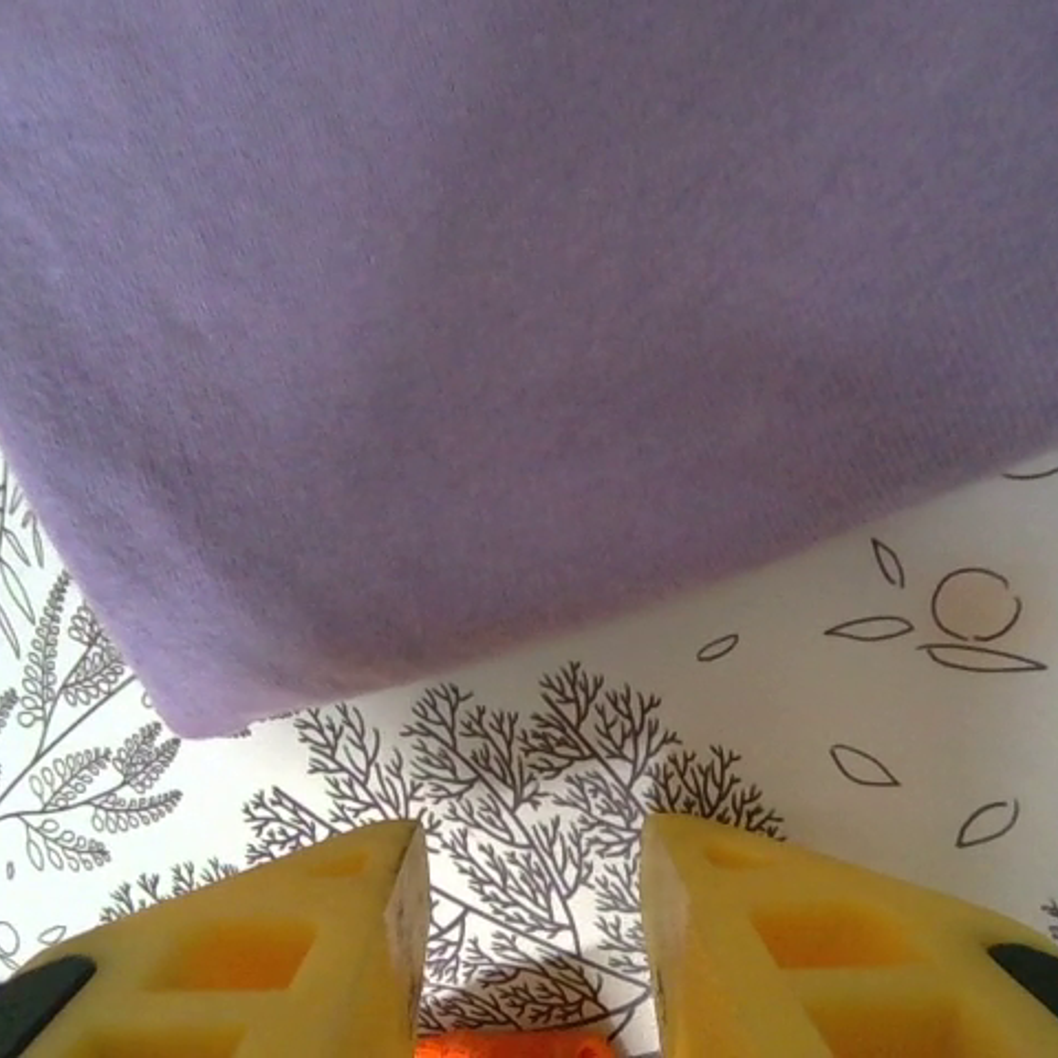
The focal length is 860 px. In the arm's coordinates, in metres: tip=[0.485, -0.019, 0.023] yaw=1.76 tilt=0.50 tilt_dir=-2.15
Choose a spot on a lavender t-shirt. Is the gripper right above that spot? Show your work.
Lavender t-shirt: at (543, 331)
Where the gripper would land: (554, 832)
Gap right in the picture ≈ 0.005 m
Gap up in the picture ≈ 0.054 m
Picture right, in the arm's axes = (cos(yaw), sin(yaw)) = (cos(1.76), sin(1.76)) = (-0.188, 0.982)
Picture up, in the arm's axes = (-sin(yaw), cos(yaw)) = (-0.982, -0.188)
Move = gap right · picture right + gap up · picture up = 0.005 · (-0.188, 0.982) + 0.054 · (-0.982, -0.188) = (-0.054, -0.005) m
New position = tip + move = (0.485, -0.019) + (-0.054, -0.005) = (0.431, -0.024) m
Distance to move = √((-0.054)² + (-0.005)²) = 0.054 m
Lined up (within 0.02 m)? 0.054 ≥ 0.02, so no
